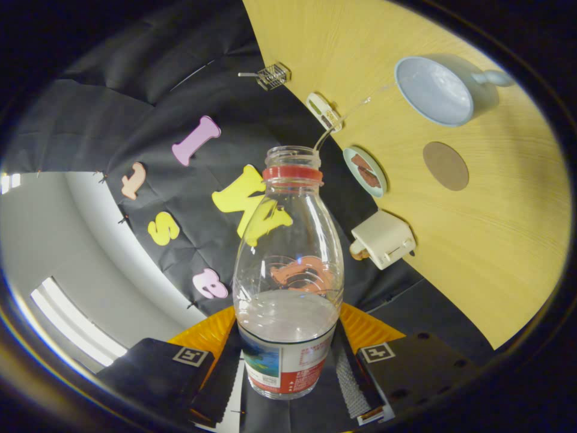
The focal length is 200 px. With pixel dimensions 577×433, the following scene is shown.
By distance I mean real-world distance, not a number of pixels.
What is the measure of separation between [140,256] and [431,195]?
5.979 ft

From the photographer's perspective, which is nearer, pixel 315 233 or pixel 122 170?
pixel 315 233

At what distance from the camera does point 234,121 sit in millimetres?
774

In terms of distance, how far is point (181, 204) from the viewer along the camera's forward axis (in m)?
0.971

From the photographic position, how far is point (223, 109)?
76.2 centimetres

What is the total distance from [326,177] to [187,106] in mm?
828

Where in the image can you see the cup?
[434,89]

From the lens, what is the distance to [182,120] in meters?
0.803

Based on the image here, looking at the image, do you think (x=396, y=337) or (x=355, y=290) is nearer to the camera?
(x=396, y=337)

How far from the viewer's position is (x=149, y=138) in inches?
33.78

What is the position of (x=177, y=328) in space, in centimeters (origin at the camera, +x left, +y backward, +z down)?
(120.2, -153.8, 137.9)

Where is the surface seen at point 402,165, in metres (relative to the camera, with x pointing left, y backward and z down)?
(-0.254, -0.372, -0.133)

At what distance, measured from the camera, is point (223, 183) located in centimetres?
88.3

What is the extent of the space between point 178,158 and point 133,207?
1.939ft

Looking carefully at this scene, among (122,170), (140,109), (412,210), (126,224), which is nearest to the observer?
(412,210)

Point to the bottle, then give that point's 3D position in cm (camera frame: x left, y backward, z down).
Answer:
(287, 264), at (0.0, -8.6, 2.5)

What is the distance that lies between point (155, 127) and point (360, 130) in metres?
1.071

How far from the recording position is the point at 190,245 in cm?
105.0

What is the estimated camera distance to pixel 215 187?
899 mm
